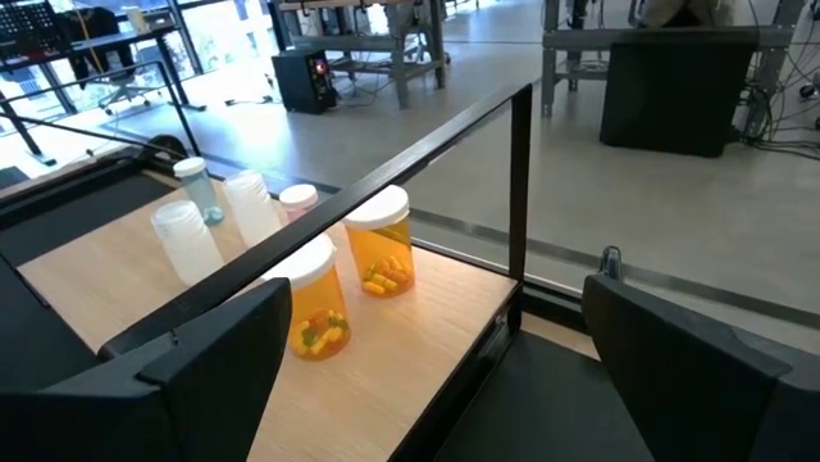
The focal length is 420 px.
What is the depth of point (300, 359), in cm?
25.4
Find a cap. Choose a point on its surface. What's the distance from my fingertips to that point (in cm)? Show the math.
Where the fingertips would meet: pixel (447, 303), depth ≈ 10.9 cm
Cap: pixel (386, 209), depth ≈ 25.9 cm
Ahead = object depth − fingertip depth = 25.9 − 10.9 = 15.0 cm
Right of the fingertips ≈ -2.3 cm
Down from the fingertips ≈ -3.2 cm
Straight-line distance = √(ahead² + right² + down²) = √(15.0² + (-2.3)² + (-3.2)²) = 15.5 cm
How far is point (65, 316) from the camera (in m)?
0.312
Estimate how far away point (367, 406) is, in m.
0.223
